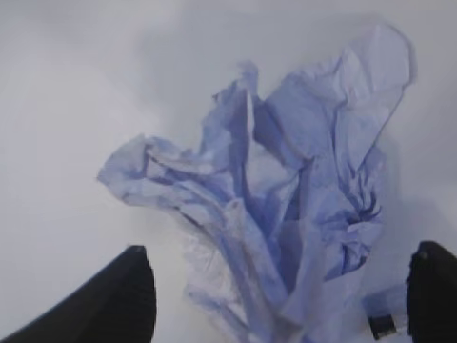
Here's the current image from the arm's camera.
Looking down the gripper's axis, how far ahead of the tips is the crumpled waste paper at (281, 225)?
Around 0.6 cm to go.
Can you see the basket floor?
no
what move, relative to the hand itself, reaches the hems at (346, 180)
No hems in view, so I can't say.
